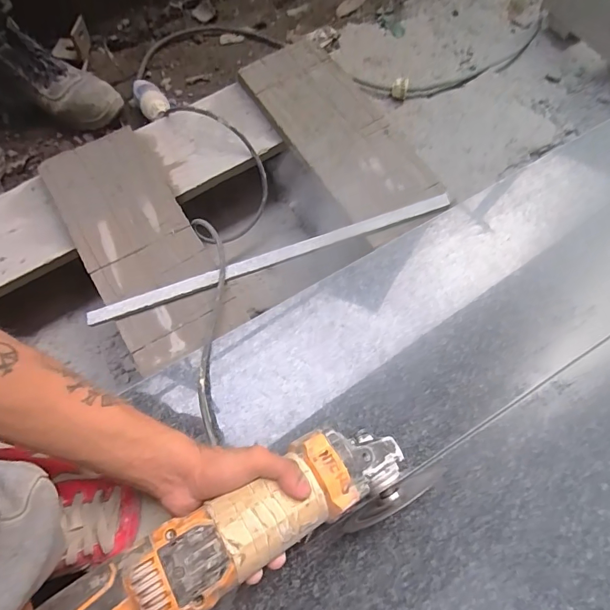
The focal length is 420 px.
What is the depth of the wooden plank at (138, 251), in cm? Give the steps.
Opposite edges: (88, 143), (195, 350)
Actual size: about 31.3 cm
Size in the image = sqrt((195 - 88)^2 + (350 - 143)^2) = 233 px
Depth = focal length * actual size / size in the image = 420 * 31.3 / 233 = 56.4 cm
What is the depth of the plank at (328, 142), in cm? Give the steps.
Opposite edges: (271, 53), (401, 207)
Actual size: about 29.5 cm
Size in the image = sqrt((401 - 271)^2 + (207 - 53)^2) = 202 px
Depth = focal length * actual size / size in the image = 420 * 29.5 / 202 = 61.3 cm
